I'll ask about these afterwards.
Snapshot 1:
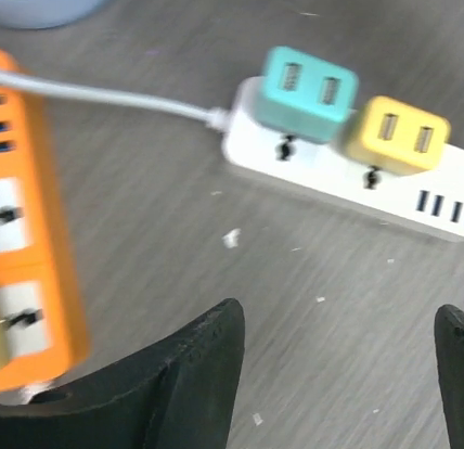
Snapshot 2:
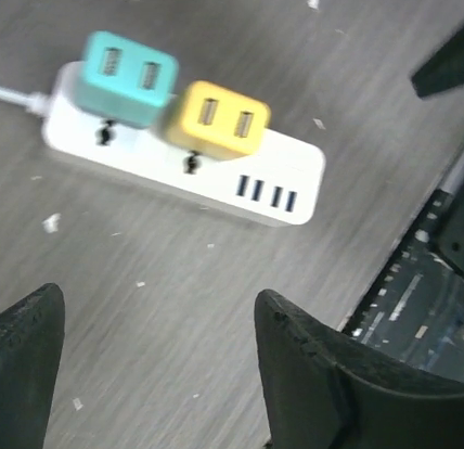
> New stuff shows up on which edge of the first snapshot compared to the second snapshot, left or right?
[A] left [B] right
[A] left
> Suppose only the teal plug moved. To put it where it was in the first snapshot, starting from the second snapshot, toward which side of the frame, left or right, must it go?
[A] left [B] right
[B] right
